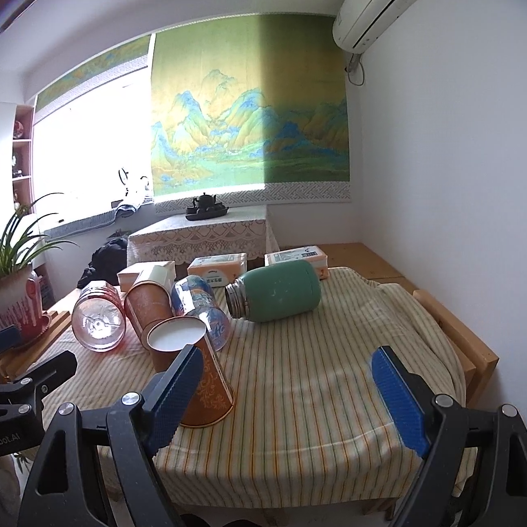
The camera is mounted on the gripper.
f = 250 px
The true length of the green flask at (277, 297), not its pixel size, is 0.128m.
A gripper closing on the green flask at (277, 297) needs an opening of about 0.074m.
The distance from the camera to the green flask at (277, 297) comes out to 0.322m.
